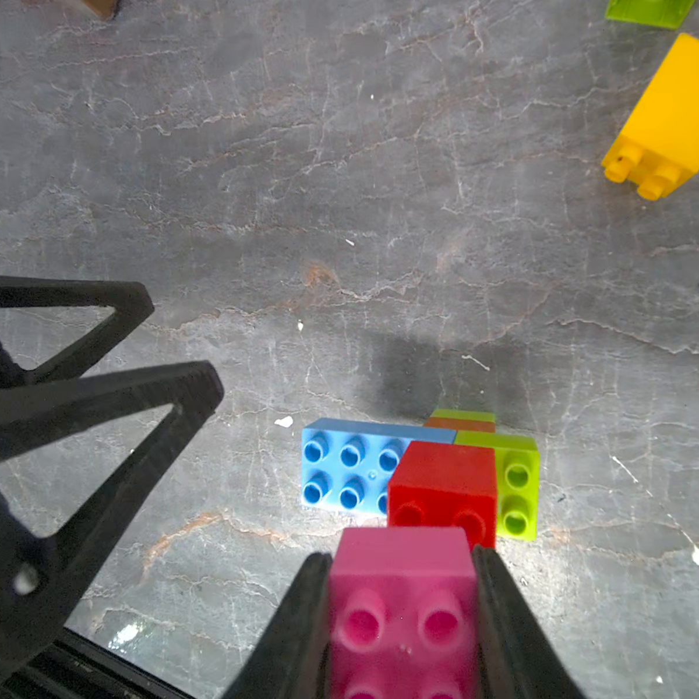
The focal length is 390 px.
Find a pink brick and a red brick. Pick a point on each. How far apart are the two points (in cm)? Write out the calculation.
Pink brick: at (401, 610), depth ≈ 8.0 cm
Red brick: at (442, 478), depth ≈ 12.0 cm
Gap across the image ≈ 1.8 cm
Depth gap = 12.0 − 8.0 = 4.0 cm
Total distance = √(gap across the image² + depth gap²) = √(1.8² + 4.0²) = 4.4 cm
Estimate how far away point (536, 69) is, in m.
0.188
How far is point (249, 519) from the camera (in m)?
0.241
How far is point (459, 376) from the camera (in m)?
0.205
